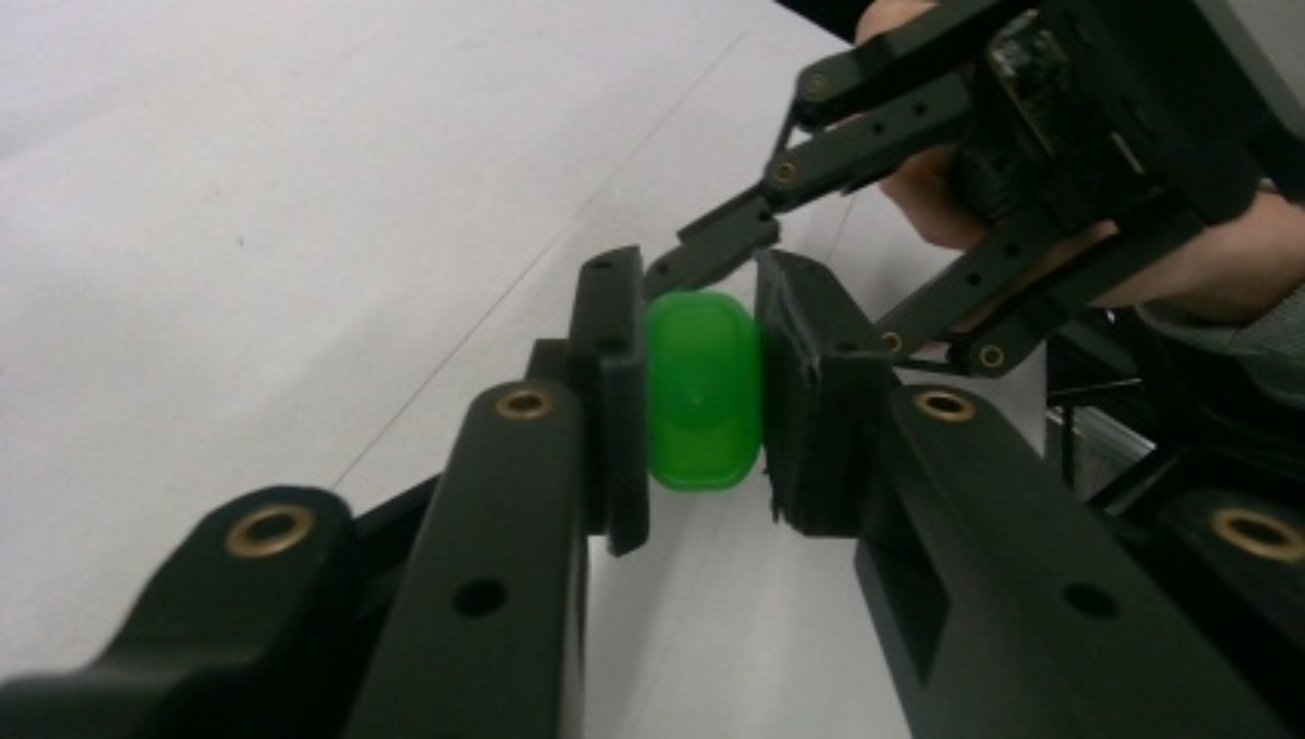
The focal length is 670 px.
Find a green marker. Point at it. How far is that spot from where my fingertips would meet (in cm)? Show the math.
Where the fingertips would meet: at (682, 340), depth ≈ 10.8 cm
Green marker: at (703, 346), depth ≈ 9.9 cm
Ahead = object depth - fingertip depth = 9.9 - 10.8 = -0.9 cm
Right of the fingertips ≈ 0.3 cm
Down from the fingertips ≈ 0.1 cm
Total distance = sqrt(ahead^2 + right^2 + down^2) = sqrt((-0.9)^2 + 0.3^2 + 0.1^2) = 1.0 cm
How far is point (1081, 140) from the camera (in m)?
0.15
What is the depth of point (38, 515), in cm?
14.0
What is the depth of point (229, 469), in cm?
15.7
